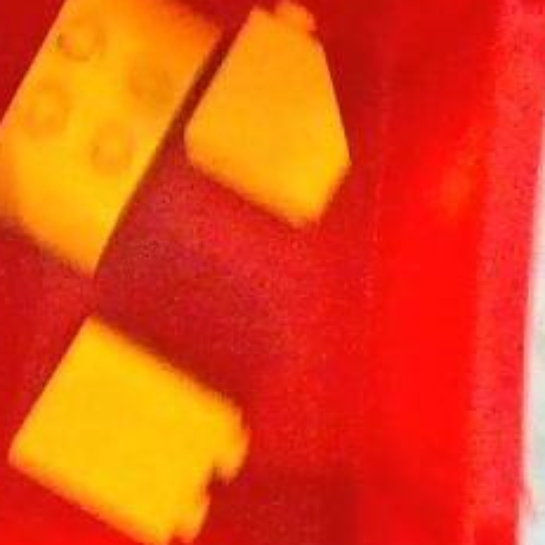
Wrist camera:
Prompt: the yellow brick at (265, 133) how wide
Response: 1 inch.

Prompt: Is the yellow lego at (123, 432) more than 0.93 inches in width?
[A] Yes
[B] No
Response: A

